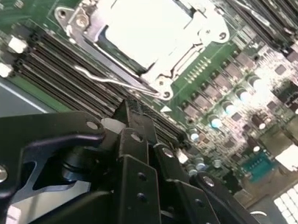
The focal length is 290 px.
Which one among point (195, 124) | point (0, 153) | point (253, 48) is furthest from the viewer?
point (195, 124)

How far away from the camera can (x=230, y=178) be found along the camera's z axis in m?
0.267

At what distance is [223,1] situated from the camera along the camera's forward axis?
200 millimetres

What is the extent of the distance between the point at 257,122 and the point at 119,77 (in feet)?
0.376

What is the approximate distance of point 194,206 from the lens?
0.293 ft

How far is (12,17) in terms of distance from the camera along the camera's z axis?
0.186 m

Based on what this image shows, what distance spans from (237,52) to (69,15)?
0.390 feet

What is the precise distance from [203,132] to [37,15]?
0.507 ft

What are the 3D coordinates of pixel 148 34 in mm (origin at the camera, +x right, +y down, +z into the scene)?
(-1, -50, 196)

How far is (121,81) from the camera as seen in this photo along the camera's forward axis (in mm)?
217

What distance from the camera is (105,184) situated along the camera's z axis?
0.098 m

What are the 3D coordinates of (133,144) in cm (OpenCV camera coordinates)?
(-0.6, 1.3, 11.4)

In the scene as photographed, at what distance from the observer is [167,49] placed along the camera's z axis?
0.665 ft

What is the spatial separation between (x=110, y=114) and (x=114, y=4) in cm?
8.0

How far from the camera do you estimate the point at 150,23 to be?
0.632 feet

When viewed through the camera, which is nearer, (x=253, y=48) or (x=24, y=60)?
(x=24, y=60)

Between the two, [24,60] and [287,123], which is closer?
[24,60]
